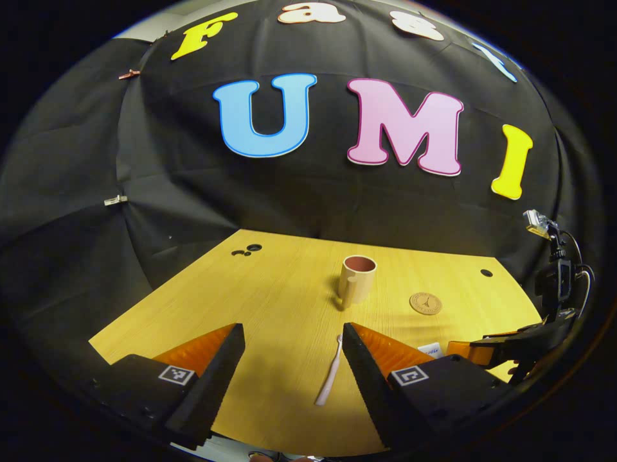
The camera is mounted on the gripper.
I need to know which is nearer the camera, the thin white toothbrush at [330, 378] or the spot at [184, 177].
Pretty sure it's the thin white toothbrush at [330, 378].
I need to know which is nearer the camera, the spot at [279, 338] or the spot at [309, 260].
Pretty sure it's the spot at [279, 338].
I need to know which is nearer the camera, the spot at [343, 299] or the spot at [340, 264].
Pretty sure it's the spot at [343, 299].
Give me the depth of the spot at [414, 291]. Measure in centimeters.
It's about 47.4 centimeters away.
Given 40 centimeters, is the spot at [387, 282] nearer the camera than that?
no
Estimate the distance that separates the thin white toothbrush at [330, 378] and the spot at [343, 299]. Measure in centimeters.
Somewhere around 19.5 centimeters.
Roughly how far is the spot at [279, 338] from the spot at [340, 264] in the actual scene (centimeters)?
Around 33.6 centimeters, point to point.
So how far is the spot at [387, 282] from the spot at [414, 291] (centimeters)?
Roughly 8.3 centimeters.
